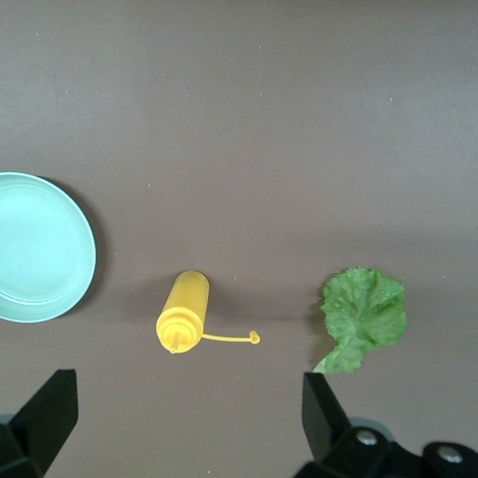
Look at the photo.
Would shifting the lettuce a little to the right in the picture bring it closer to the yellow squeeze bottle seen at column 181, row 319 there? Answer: No
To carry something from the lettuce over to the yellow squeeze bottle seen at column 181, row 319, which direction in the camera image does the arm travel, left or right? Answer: Left
